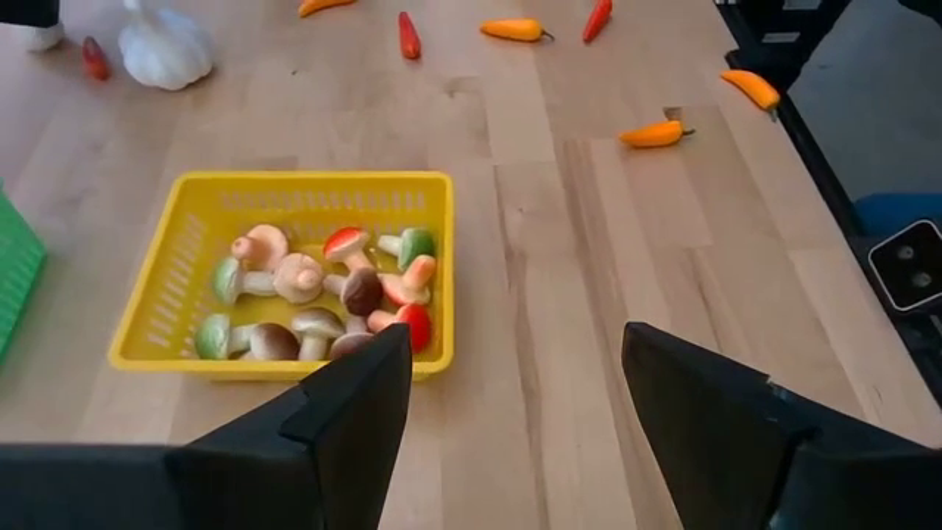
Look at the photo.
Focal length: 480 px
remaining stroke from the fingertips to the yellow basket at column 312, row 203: 17.3 centimeters
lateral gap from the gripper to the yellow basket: left: 10.4 centimeters
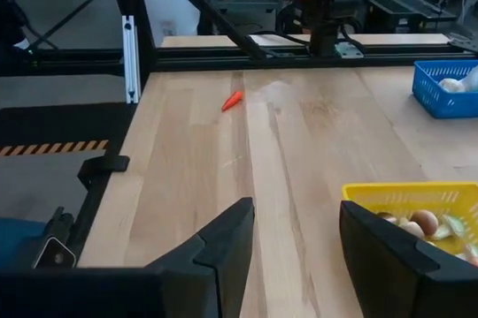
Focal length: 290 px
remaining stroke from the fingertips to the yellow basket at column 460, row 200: 18.1 centimeters
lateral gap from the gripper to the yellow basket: right: 19.4 centimeters
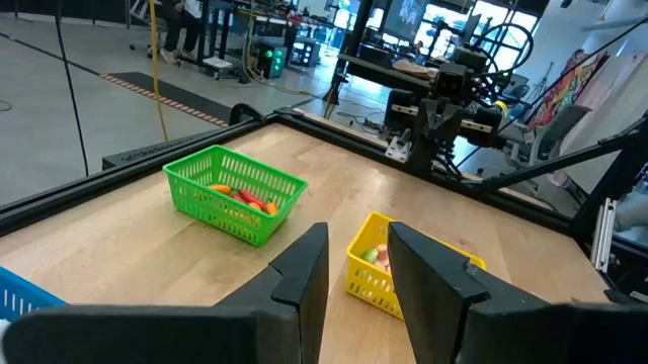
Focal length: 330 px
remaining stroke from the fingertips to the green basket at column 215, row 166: 35.8 centimeters
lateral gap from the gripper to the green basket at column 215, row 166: left: 17.3 centimeters
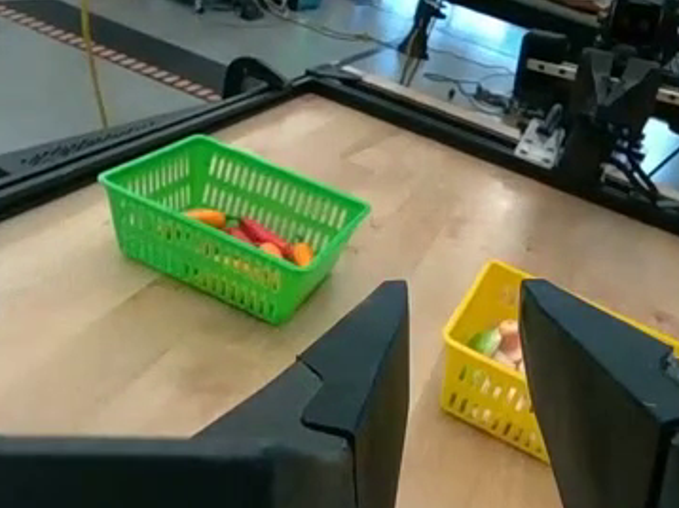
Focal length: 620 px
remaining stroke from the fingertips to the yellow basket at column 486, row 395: 19.1 centimeters
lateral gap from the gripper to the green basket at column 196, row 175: left: 17.3 centimeters
